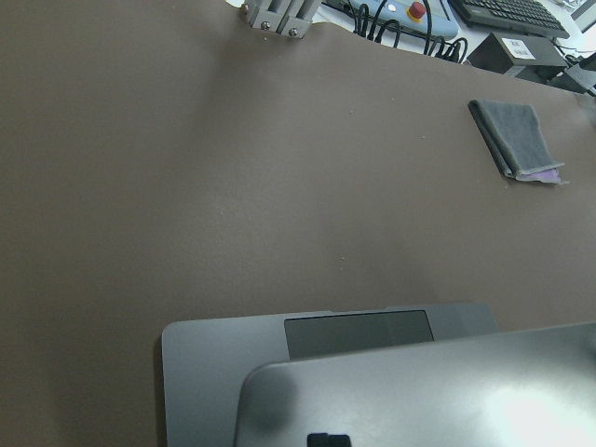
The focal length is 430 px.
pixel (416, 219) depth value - 44 cm
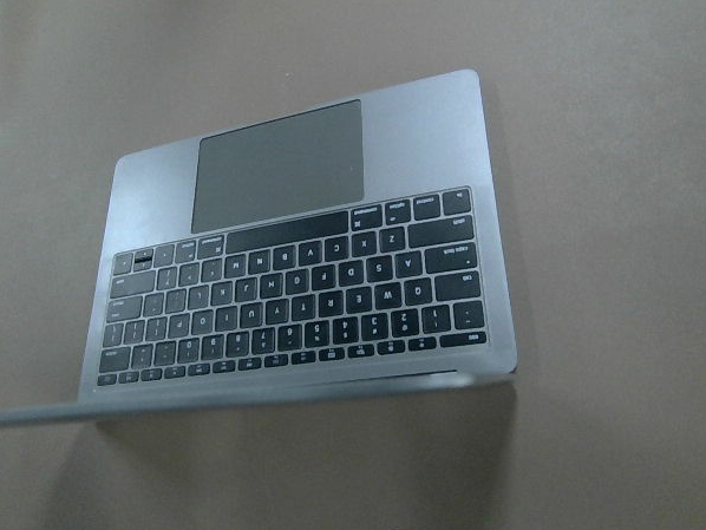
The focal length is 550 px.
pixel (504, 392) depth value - 30 cm
